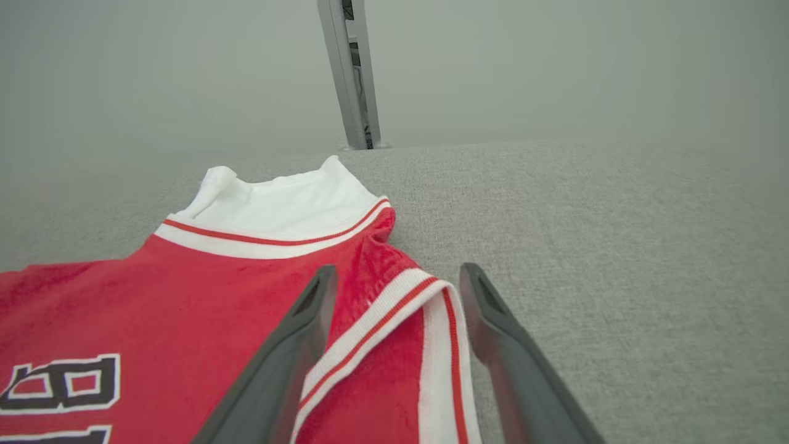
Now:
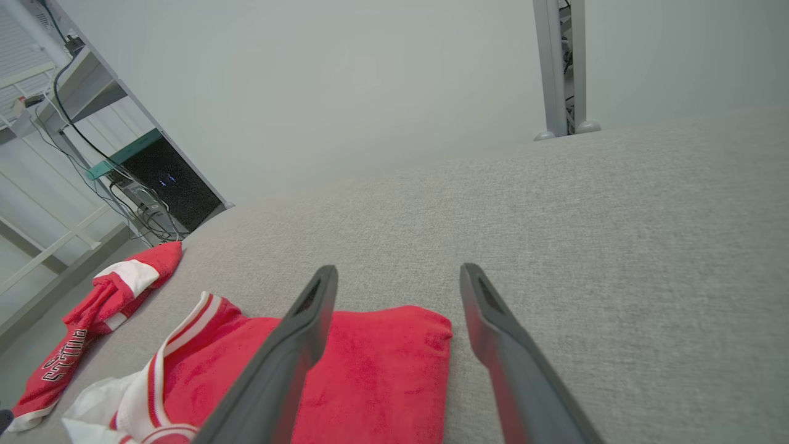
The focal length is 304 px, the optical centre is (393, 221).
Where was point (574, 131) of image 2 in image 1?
[373, 147]
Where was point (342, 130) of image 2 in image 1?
[128, 121]
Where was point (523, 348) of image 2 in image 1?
on the gripper
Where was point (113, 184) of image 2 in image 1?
out of view
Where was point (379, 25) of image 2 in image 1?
[164, 10]
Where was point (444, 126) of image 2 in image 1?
[249, 131]
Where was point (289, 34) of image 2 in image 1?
out of view
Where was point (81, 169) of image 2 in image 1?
out of view
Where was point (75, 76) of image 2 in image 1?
out of view
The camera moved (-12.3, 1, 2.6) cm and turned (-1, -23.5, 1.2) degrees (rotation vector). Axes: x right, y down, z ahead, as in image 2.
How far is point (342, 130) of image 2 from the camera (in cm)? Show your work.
Match in image 1: (128, 121)
Lens distortion: too large to triangulate
Estimated depth ~ 66.0 cm
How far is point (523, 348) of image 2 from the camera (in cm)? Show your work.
Match in image 1: it moves with the camera, so can't triangulate
Estimated depth ~ 7.1 cm
